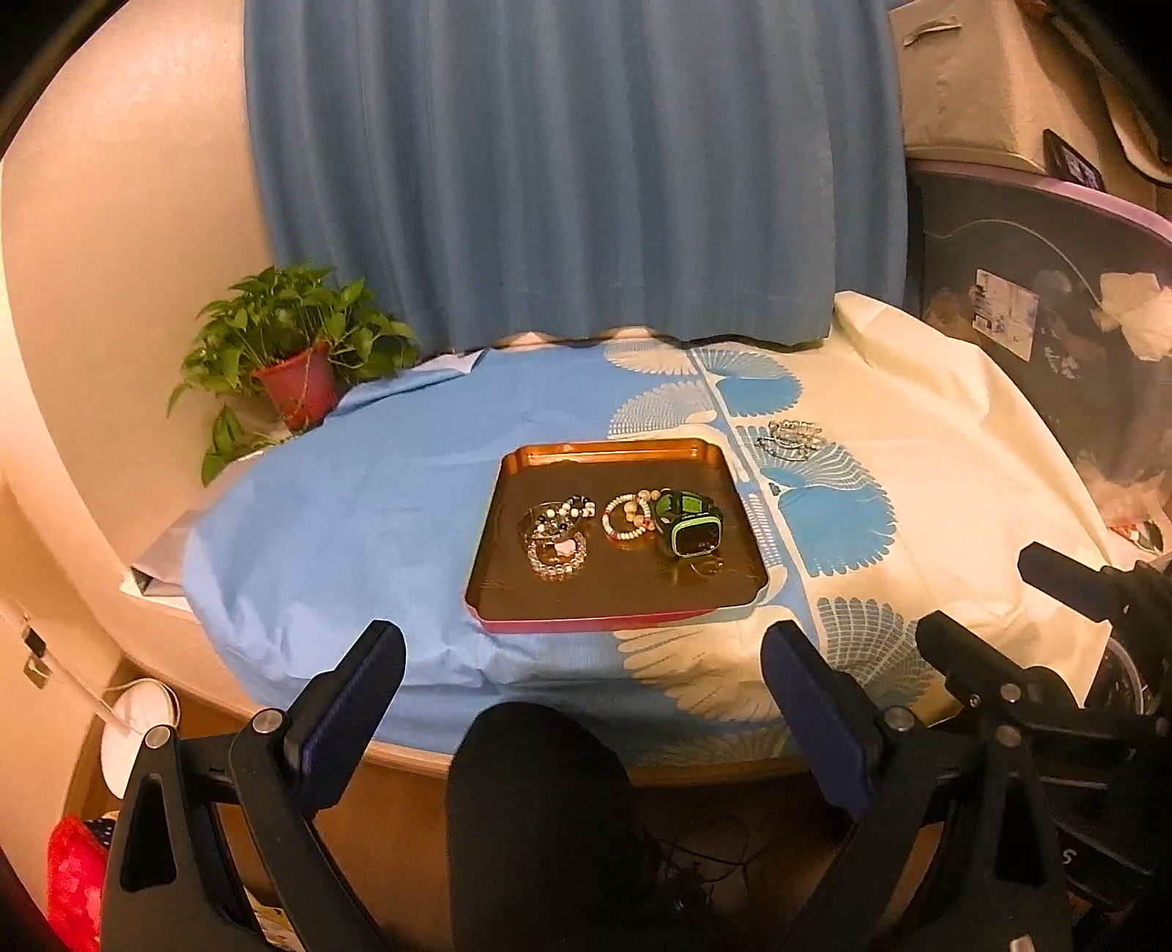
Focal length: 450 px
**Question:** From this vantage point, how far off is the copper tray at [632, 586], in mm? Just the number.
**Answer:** 377

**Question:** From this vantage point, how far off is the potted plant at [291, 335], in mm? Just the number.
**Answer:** 613

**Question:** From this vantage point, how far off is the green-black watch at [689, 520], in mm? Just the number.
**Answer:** 373

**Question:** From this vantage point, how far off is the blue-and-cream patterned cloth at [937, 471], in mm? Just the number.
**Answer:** 452

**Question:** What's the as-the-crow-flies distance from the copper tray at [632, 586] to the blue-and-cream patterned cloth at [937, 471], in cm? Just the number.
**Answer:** 43.8

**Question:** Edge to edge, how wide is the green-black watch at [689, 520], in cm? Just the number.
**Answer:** 5.9

